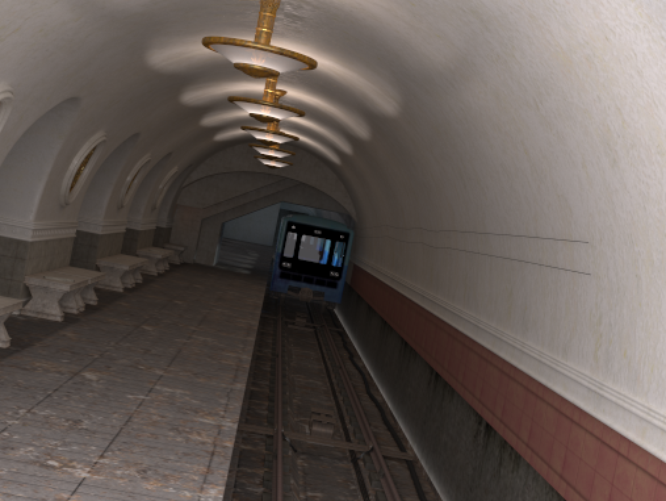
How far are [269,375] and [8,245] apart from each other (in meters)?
7.47

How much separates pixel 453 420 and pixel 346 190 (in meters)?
20.4

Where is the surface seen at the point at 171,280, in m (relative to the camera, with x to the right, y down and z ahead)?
(-3.69, 0.69, 26.83)

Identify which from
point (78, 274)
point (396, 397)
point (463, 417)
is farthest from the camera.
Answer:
point (396, 397)

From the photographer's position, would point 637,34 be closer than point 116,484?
Yes

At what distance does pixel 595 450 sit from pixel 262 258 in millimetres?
42429

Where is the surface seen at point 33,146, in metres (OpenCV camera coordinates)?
(-3.87, -1.34, 15.22)

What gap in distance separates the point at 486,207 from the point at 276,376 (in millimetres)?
9452

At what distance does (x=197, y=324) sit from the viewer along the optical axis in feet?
60.9

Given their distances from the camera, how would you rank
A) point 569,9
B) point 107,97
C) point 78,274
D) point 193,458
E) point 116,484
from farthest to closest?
point 78,274 → point 107,97 → point 193,458 → point 116,484 → point 569,9

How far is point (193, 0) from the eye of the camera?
11.6m

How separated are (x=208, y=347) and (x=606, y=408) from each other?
8683 millimetres

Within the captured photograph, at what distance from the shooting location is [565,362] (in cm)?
910

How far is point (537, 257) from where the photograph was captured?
1026cm

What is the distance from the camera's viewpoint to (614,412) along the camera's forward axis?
7.69 meters

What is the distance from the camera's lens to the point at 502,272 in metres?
12.0

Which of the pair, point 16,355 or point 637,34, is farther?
point 16,355

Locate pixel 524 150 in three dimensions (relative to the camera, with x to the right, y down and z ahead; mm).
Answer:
(1600, -832, 9653)

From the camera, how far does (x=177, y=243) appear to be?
3563 centimetres

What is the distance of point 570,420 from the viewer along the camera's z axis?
8.73m

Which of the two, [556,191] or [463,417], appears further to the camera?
[463,417]

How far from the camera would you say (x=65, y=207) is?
1737 centimetres

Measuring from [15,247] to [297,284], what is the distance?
19.7 m
